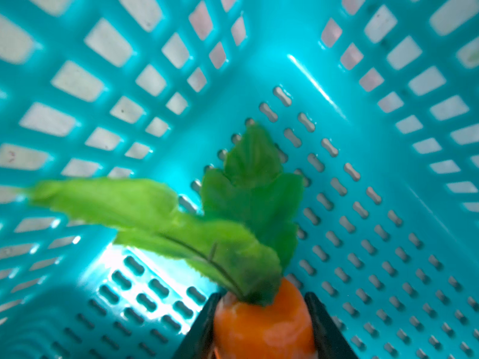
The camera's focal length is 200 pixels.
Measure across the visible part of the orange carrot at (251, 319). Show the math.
True size: about 3.4 cm
Edges: (213, 320), (310, 318)
Size in the image = sqrt((310 - 213)^2 + (320 - 318)^2) = 97 px
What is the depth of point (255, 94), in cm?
8.9
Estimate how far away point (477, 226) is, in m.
0.085
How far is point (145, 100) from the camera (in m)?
0.062
